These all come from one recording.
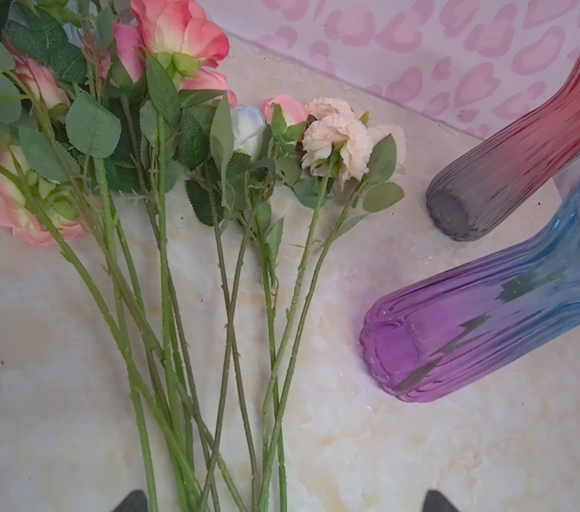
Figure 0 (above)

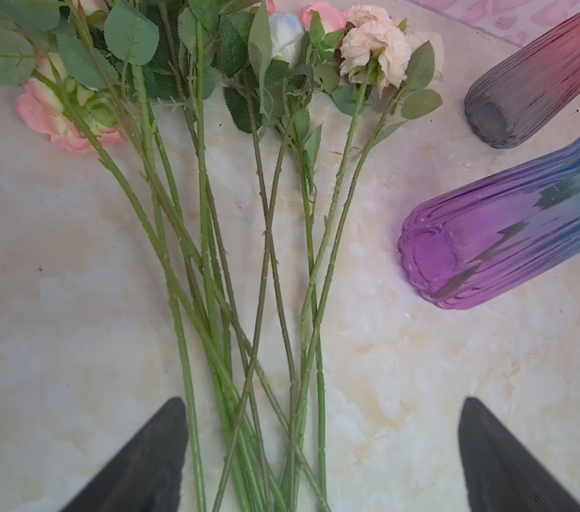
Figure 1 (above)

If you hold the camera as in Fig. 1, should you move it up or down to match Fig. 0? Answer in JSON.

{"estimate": "up"}

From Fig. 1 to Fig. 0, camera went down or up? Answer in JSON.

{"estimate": "up"}

